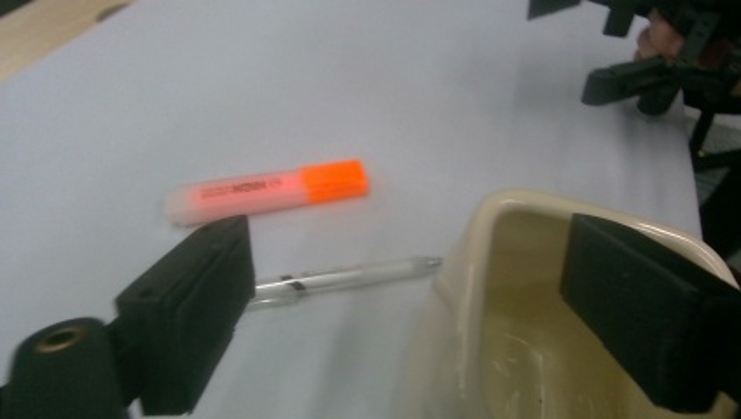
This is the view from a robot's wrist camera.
The highlighter at pixel (x=207, y=201) sits 21.7 cm from the camera.
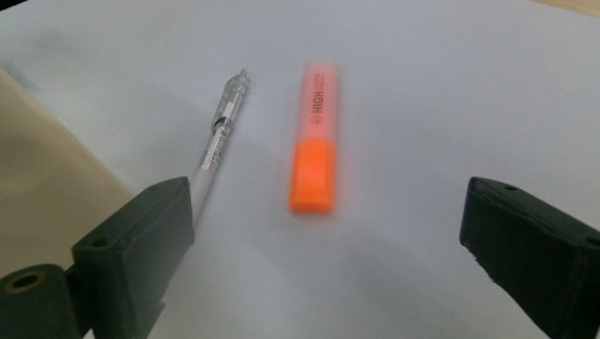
The orange highlighter at pixel (x=313, y=173) sits 16.8 cm from the camera.
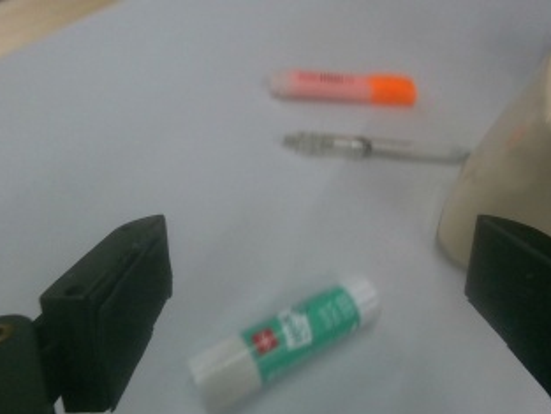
The glue stick at pixel (x=256, y=356) sits 16.8 cm from the camera.
